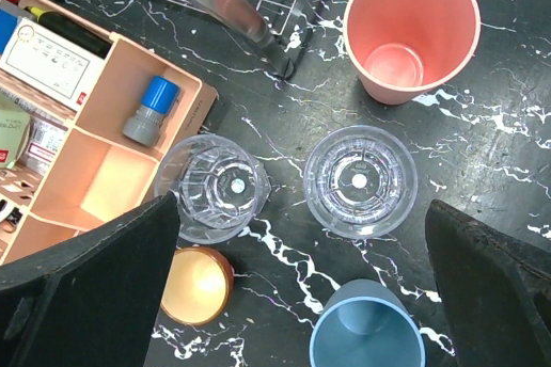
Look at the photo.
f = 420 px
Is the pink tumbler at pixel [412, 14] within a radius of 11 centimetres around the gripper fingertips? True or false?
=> False
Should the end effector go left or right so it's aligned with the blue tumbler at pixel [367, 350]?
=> The answer is right.
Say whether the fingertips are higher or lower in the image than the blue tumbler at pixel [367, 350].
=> The fingertips are higher in the image.
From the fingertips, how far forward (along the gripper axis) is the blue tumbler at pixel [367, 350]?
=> 2.1 centimetres along the approach axis.
